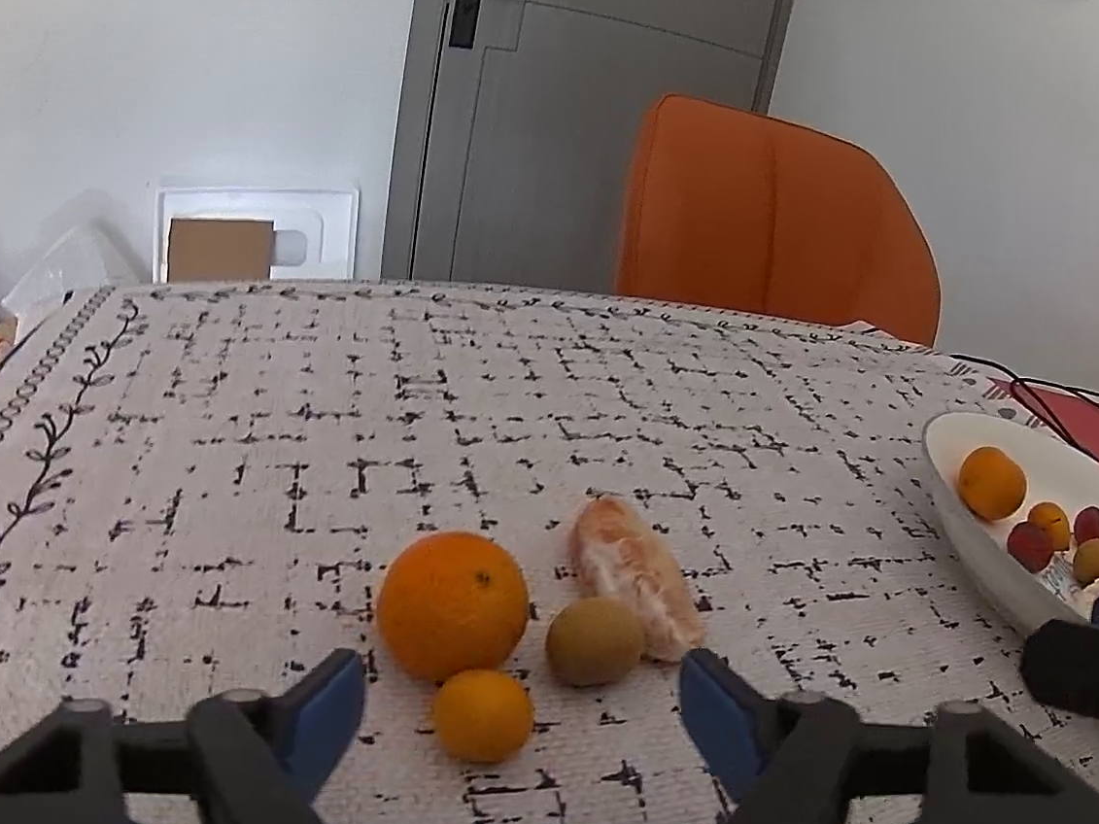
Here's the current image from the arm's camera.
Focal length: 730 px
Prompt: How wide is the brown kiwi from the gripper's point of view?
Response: Around 28 millimeters across.

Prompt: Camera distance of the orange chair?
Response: Close to 783 millimeters.

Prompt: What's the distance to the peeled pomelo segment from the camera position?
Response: I'd say 220 millimeters.

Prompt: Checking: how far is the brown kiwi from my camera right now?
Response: Looks like 198 millimeters.

